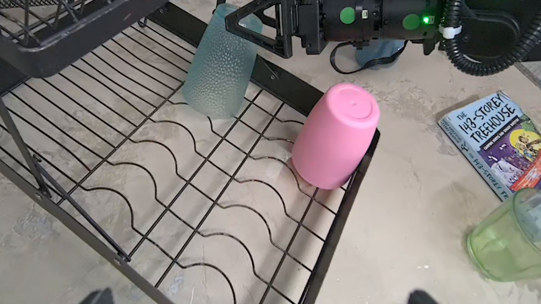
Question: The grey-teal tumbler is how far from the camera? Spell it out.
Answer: forty-three centimetres

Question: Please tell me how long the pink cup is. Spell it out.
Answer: twelve centimetres

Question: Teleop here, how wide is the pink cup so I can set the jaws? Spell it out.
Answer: seven centimetres

